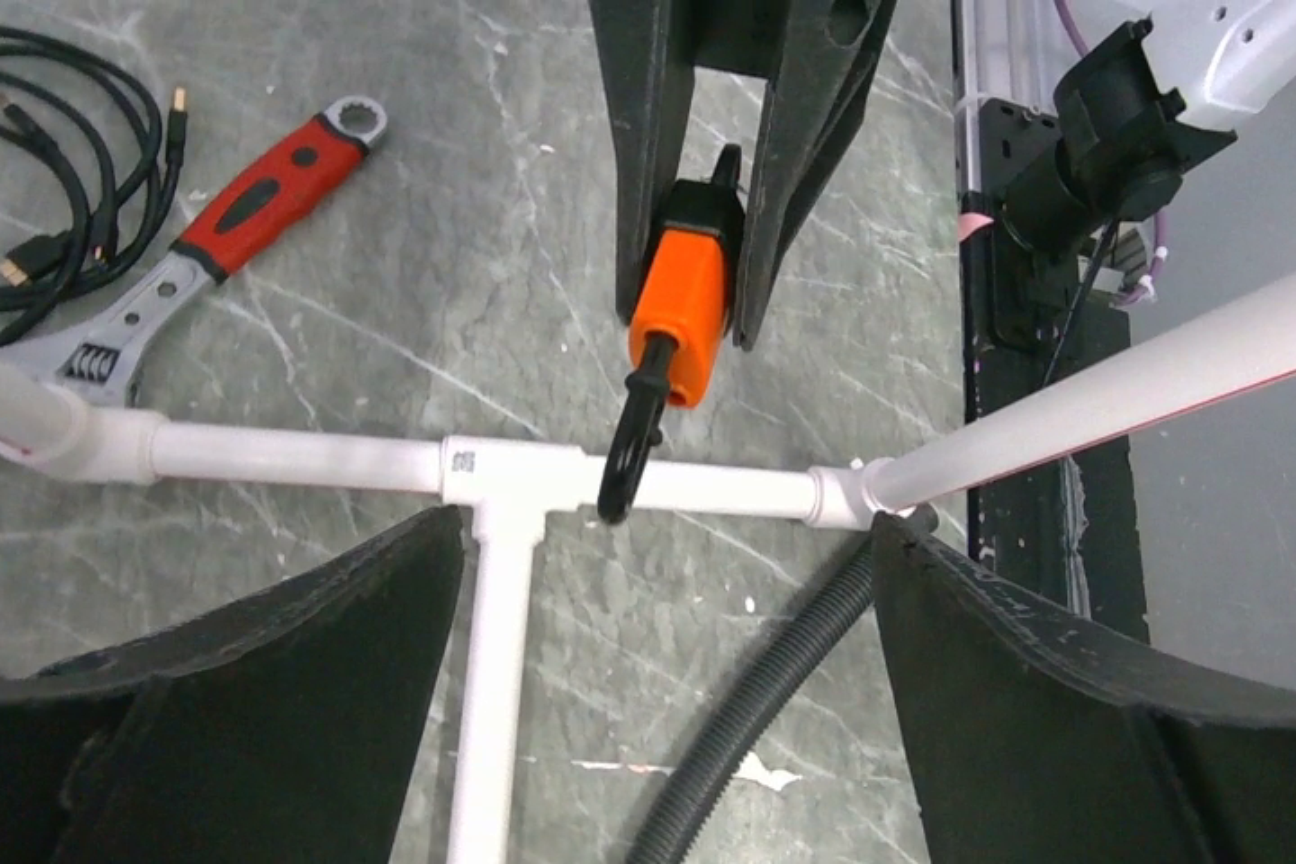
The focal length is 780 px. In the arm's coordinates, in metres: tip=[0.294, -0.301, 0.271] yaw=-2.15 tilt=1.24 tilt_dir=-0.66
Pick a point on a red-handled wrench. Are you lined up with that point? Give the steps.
Red-handled wrench: at (85, 359)
Going straight down, the gripper lands at: (558, 642)
Gap right in the picture ≈ -0.226 m
Gap up in the picture ≈ 0.115 m
Picture right, in the arm's axes = (cos(yaw), sin(yaw)) = (cos(-2.15), sin(-2.15)) = (-0.547, -0.837)
Picture up, in the arm's axes = (-sin(yaw), cos(yaw)) = (0.837, -0.547)
Move = gap right × picture right + gap up × picture up = -0.226 × (-0.547, -0.837) + 0.115 × (0.837, -0.547) = (0.220, 0.126) m
Target = tip + move = (0.294, -0.301) + (0.220, 0.126) = (0.514, -0.175) m
Distance to move = √(0.220² + 0.126²) = 0.254 m
Lined up (within 0.02 m)? 0.254 ≥ 0.02, so no
